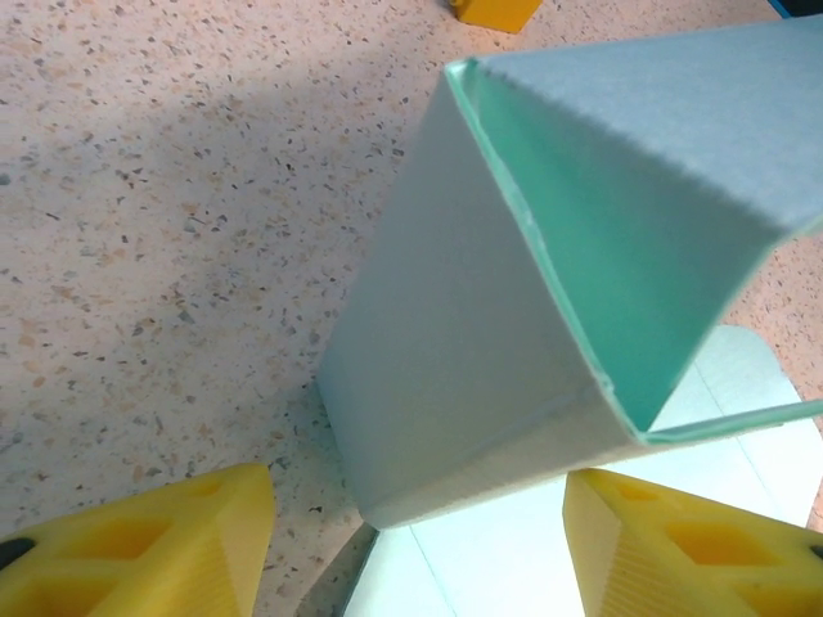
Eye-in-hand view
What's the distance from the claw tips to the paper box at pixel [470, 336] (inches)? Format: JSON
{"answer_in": 1.4}

